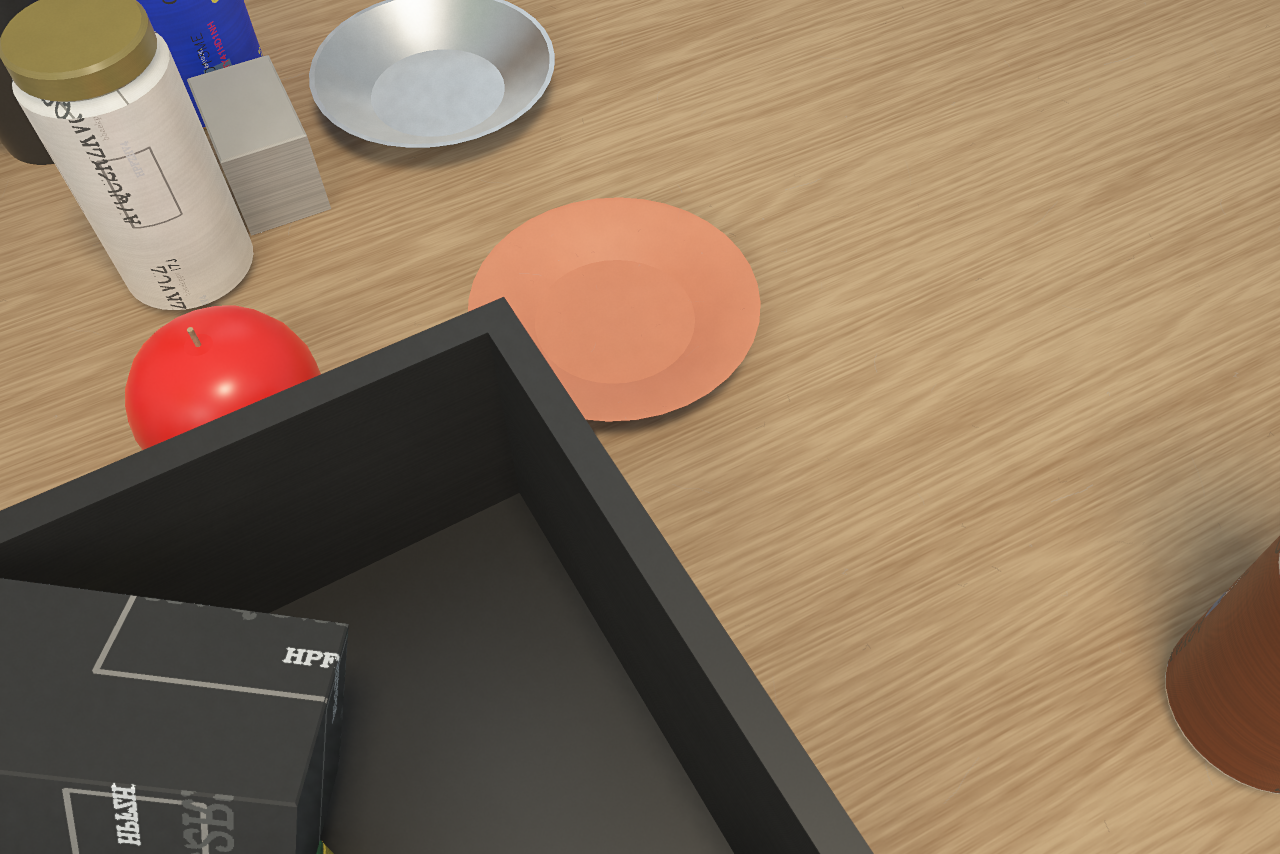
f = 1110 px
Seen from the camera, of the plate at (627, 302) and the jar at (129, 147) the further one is the plate.
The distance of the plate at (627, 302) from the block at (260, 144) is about 20.6 centimetres.
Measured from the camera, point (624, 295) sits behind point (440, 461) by 11.6 centimetres.
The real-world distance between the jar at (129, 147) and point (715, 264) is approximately 28.1 centimetres.
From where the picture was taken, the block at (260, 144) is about 57.2 centimetres away.
